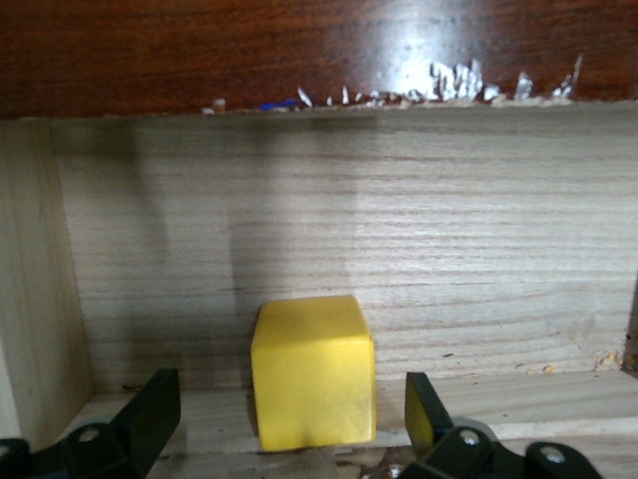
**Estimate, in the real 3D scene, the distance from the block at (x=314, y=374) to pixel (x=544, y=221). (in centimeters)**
approx 13.9 centimeters

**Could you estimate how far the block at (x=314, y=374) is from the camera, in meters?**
Roughly 0.153 meters from the viewpoint.

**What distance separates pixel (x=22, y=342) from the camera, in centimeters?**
It's about 15.2 centimeters away.

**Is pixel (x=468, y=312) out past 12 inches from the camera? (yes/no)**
No

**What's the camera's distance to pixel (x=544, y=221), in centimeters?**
It's roughly 19.5 centimeters from the lens.

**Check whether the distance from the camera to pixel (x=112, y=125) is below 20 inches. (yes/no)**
Yes

